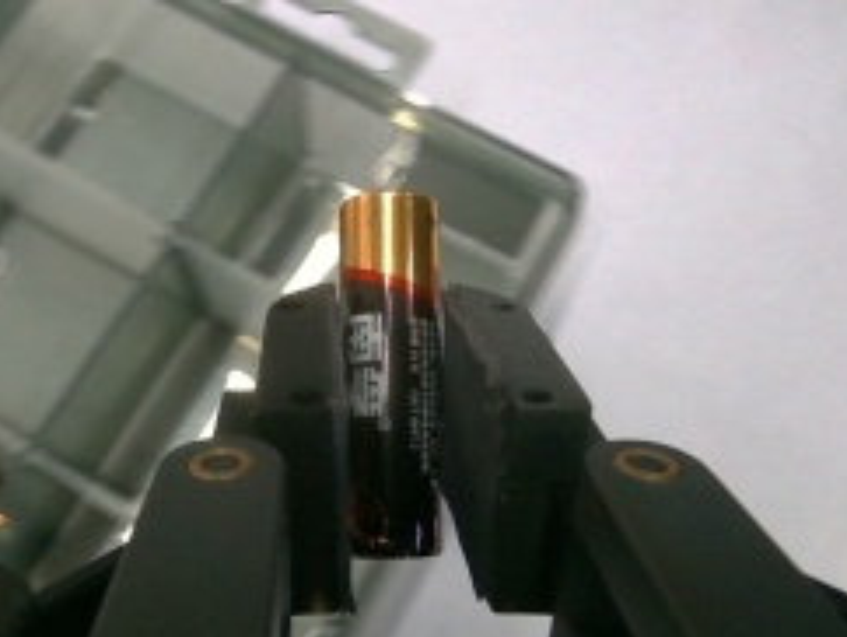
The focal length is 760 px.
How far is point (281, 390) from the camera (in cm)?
8.6
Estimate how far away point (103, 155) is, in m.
0.19
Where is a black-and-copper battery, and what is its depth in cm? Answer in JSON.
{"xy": [390, 218], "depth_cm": 9.7}
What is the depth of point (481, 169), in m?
0.16
